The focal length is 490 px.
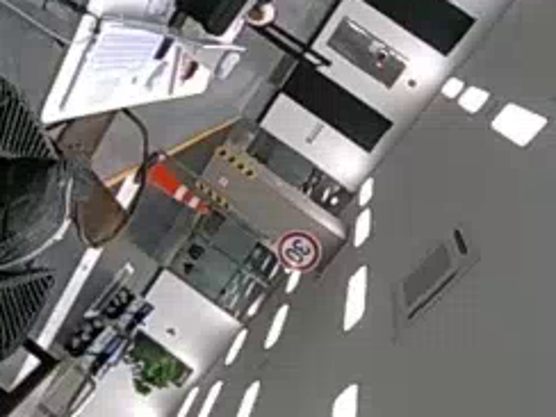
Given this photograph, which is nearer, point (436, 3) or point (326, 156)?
point (436, 3)

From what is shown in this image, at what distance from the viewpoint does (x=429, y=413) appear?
9.936 ft

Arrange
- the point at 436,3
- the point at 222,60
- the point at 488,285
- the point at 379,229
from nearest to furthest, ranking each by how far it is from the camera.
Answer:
the point at 222,60
the point at 488,285
the point at 379,229
the point at 436,3

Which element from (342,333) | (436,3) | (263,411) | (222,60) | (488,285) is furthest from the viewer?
(436,3)

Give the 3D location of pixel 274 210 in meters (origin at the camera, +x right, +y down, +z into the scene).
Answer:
(-0.082, 0.042, 8.308)

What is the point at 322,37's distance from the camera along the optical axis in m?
10.025

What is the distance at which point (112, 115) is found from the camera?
210.3 cm

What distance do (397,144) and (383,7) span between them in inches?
102.49

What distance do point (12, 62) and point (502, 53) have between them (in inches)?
287.85

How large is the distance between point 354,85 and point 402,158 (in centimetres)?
212.5

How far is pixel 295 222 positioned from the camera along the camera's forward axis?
8310 mm

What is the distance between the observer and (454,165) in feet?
19.605

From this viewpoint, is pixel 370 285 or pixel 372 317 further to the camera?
pixel 370 285

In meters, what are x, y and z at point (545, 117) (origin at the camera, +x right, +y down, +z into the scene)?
(2.276, -0.782, 4.573)

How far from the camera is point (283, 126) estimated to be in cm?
1061.5

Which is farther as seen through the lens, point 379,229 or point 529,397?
point 379,229

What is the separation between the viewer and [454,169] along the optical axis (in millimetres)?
5844

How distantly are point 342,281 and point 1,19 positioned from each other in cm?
574.9

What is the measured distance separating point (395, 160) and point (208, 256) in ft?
15.560

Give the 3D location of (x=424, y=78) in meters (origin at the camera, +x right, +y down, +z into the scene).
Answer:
(2.759, -2.479, 9.897)

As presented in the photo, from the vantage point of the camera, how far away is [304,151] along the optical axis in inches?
420.06

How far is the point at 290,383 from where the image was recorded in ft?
19.212

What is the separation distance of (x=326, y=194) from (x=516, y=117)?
580.0cm
